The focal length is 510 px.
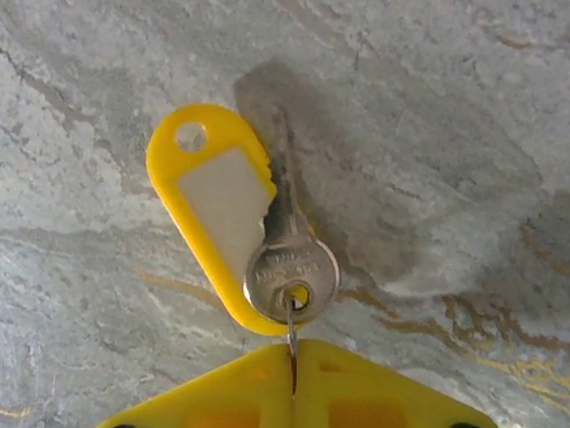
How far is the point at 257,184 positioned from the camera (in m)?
0.10

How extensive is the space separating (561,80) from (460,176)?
0.93 inches

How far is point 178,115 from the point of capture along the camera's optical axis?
97mm

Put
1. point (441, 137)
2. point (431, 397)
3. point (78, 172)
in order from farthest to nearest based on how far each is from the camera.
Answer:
point (78, 172), point (441, 137), point (431, 397)

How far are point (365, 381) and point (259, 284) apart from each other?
2.8 cm

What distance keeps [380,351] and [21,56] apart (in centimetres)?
10.0

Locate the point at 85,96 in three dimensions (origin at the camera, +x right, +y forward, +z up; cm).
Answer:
(-4.3, 10.9, 2.5)

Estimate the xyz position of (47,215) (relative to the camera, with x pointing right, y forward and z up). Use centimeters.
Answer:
(-5.5, 11.8, 0.0)

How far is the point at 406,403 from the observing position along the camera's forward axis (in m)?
0.07

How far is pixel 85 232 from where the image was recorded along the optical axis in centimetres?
11.6

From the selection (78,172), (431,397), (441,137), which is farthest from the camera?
(78,172)

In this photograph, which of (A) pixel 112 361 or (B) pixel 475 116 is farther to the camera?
(A) pixel 112 361

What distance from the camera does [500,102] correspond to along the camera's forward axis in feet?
0.29

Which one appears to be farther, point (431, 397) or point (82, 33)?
point (82, 33)

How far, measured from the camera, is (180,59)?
0.10 m

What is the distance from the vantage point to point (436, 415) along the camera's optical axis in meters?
0.07

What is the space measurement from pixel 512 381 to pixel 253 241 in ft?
0.19

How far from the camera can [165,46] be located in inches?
4.01

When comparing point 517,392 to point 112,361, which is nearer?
point 517,392

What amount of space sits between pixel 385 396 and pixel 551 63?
6.2 cm

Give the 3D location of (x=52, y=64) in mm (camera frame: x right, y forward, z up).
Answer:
(-51, 109, 33)

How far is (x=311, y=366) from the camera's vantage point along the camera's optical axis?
0.274 ft
